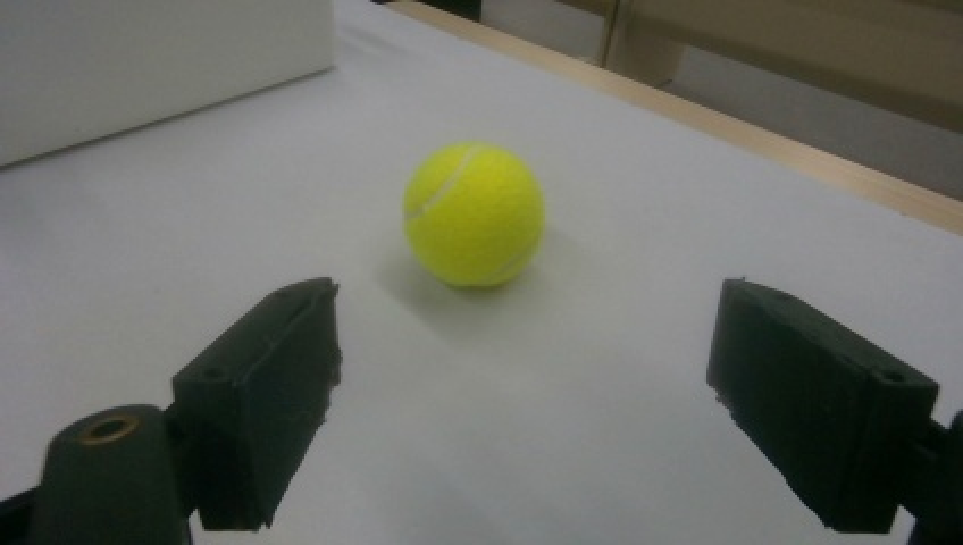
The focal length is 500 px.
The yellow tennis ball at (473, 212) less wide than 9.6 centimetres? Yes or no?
yes

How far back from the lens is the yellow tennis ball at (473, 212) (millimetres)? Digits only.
204

